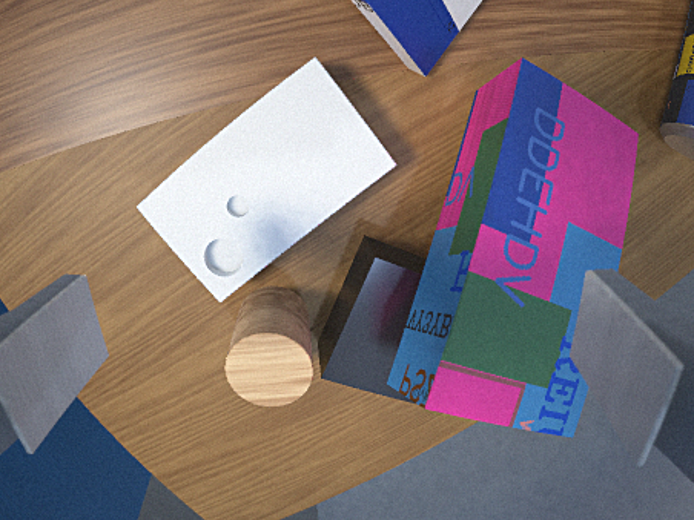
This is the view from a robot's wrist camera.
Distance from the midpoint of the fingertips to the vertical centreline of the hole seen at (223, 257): 37 mm
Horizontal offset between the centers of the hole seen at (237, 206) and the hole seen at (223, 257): 21 mm
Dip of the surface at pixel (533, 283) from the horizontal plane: 22°
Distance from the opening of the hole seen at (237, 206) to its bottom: 4 mm
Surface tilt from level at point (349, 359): 0°
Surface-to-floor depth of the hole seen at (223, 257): 6 mm
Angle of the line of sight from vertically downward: 20°
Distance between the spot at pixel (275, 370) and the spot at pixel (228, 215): 61 mm
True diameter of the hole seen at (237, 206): 9 mm
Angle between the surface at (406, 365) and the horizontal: 90°
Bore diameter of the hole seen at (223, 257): 16 mm
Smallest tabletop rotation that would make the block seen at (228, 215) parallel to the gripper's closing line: 36°
